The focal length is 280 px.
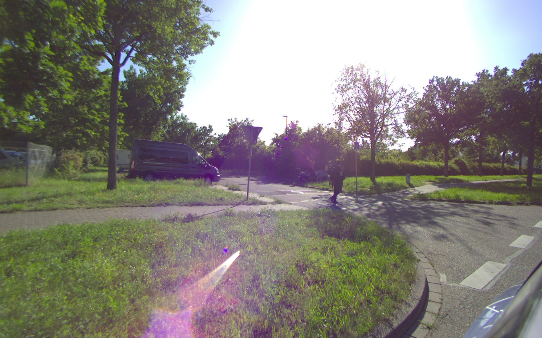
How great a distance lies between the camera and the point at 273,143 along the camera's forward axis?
36.0 metres

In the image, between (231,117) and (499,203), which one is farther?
(231,117)

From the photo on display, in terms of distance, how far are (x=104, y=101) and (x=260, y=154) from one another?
22084mm

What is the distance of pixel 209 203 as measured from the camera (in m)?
9.26

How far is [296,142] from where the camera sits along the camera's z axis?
33.6 m

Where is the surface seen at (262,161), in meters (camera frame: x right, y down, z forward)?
(-1.16, -0.95, 38.15)

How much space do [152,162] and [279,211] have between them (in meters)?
12.3

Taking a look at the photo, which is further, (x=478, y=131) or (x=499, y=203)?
(x=478, y=131)

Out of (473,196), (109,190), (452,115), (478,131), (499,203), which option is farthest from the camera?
(478,131)

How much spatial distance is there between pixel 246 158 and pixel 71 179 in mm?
30728

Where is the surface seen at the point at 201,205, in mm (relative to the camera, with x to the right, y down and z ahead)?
(-2143, 1100, 8781)

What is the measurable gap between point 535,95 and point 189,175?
953 inches

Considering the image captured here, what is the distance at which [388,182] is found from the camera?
19.3 m

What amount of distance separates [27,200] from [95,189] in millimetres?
2415

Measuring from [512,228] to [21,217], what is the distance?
1125 cm

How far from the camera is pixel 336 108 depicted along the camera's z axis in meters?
21.3

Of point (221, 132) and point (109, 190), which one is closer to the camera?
point (109, 190)

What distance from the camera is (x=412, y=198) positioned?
45.7 feet

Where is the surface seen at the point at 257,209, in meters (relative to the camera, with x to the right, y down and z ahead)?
(-0.40, 1.19, 8.59)

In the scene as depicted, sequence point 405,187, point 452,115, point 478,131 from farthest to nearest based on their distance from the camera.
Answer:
point 478,131 > point 452,115 > point 405,187

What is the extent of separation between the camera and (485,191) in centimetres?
1507

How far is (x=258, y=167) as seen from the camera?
40899mm

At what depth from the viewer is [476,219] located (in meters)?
8.33
